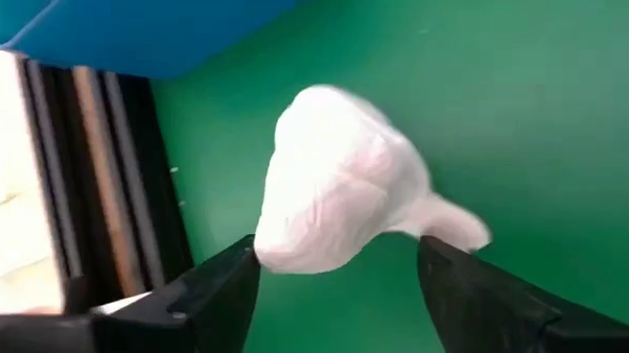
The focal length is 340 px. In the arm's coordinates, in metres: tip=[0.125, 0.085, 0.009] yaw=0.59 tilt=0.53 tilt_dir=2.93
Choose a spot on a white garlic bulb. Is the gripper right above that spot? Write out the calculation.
White garlic bulb: at (342, 179)
Spot straight below the gripper: (328, 250)
Error right in the image ≈ 0.006 m
Error up in the image ≈ 0.022 m
Image right, in the arm's axes = (cos(yaw), sin(yaw)) = (cos(0.59), sin(0.59)) = (0.831, 0.556)
Image up, in the arm's axes = (-sin(yaw), cos(yaw)) = (-0.556, 0.831)
Move = error right * image right + error up * image up = 0.006 * (0.831, 0.556) + 0.022 * (-0.556, 0.831) = (-0.007, 0.022) m
Goal = tip + move = (0.125, 0.085) + (-0.007, 0.022) = (0.118, 0.107) m
Length of the move = sqrt((-0.007)^2 + 0.022^2) = 0.023 m
Lined up (within 0.02 m)? 0.023 >= 0.02, so no
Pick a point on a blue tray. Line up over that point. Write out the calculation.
Blue tray: at (117, 21)
Spot straight below the gripper: (328, 250)
Error right in the image ≈ -0.065 m
Error up in the image ≈ 0.076 m
Image right, in the arm's axes = (cos(yaw), sin(yaw)) = (cos(0.59), sin(0.59)) = (0.831, 0.556)
Image up, in the arm's axes = (-sin(yaw), cos(yaw)) = (-0.556, 0.831)
Move = error right * image right + error up * image up = -0.065 * (0.831, 0.556) + 0.076 * (-0.556, 0.831) = (-0.096, 0.027) m
Goal = tip + move = (0.125, 0.085) + (-0.096, 0.027) = (0.029, 0.112) m
Length of the move = sqrt((-0.096)^2 + 0.027^2) = 0.100 m
Already lined up (within 0.02 m)? 0.100 >= 0.02, so no
